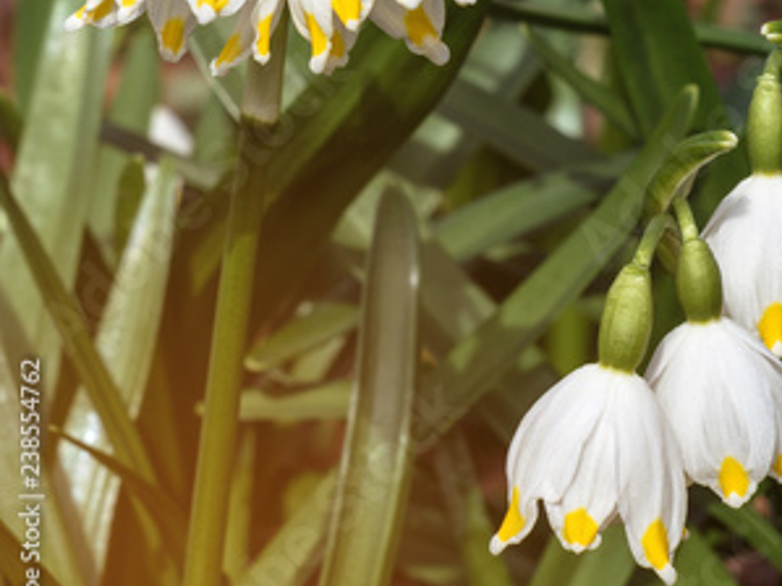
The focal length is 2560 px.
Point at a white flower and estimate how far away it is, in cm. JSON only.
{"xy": [597, 469], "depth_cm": 25.7}
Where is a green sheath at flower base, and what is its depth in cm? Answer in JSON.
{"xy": [626, 320], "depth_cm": 26.1}
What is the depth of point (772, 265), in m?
0.27
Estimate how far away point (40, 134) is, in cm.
39.0
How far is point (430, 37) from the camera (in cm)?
26.9
